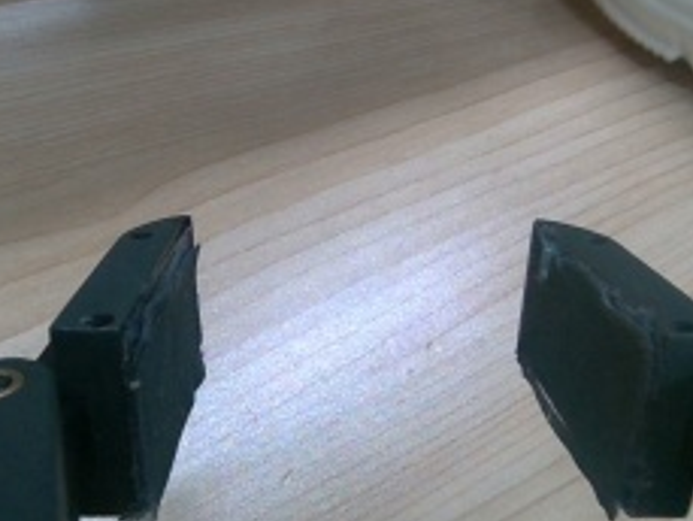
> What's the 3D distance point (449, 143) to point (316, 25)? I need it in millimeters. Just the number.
66
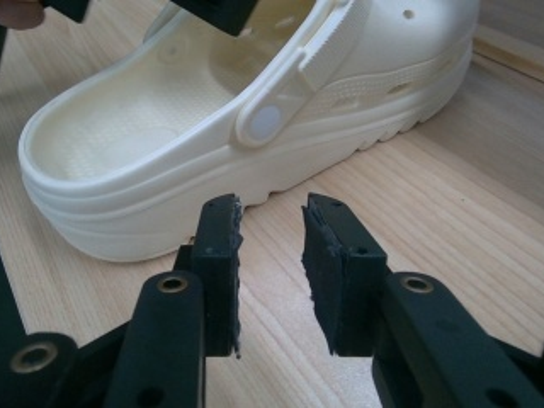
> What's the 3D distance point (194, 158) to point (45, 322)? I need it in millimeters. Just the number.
98
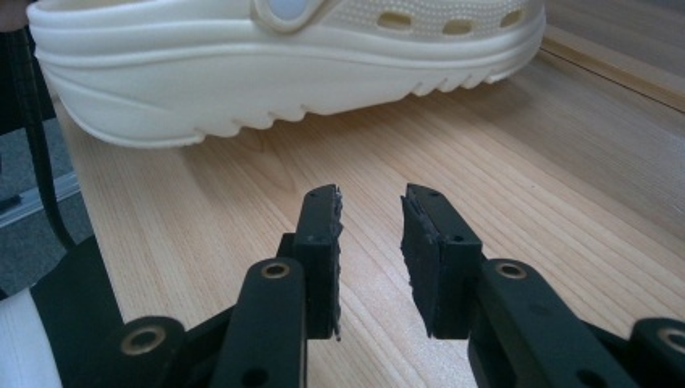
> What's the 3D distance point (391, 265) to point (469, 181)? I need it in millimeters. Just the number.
69
